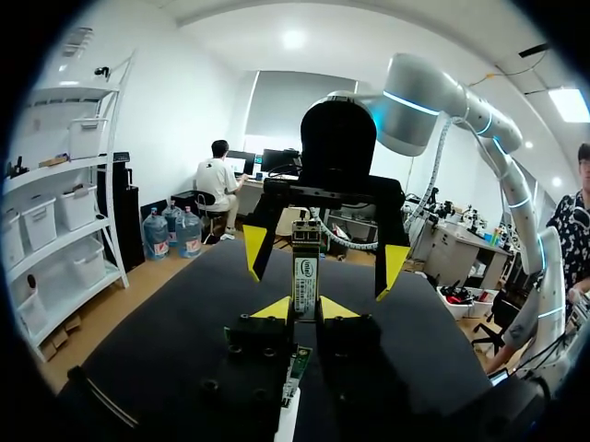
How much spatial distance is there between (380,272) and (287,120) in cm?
308.6

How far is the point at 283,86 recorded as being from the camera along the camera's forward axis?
253.4cm

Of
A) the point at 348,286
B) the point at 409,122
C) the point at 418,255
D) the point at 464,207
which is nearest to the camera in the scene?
the point at 409,122

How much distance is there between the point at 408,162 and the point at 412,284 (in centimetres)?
276.3

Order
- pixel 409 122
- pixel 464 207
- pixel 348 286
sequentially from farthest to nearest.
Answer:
pixel 464 207 > pixel 348 286 > pixel 409 122

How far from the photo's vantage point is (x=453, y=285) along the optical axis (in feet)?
4.603

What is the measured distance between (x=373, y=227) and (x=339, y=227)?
50.6cm

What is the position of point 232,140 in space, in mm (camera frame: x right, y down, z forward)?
(-1211, -1441, 2915)

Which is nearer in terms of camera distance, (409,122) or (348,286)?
(409,122)

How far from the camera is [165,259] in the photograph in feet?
4.948

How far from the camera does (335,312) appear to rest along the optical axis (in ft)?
0.321

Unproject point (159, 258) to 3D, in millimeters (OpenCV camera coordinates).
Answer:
(-1390, 319, 1475)

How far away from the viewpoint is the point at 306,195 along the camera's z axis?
0.180 metres

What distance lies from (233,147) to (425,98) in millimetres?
3279

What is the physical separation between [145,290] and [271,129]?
2.753 metres

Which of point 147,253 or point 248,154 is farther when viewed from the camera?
point 248,154

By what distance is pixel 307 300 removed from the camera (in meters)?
0.112

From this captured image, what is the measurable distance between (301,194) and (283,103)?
311.5cm

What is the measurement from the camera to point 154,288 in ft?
3.669

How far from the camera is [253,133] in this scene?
2841mm

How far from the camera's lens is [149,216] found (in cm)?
141.3

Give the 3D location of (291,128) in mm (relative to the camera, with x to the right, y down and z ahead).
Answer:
(-191, -1498, 2735)

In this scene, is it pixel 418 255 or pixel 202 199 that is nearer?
pixel 202 199
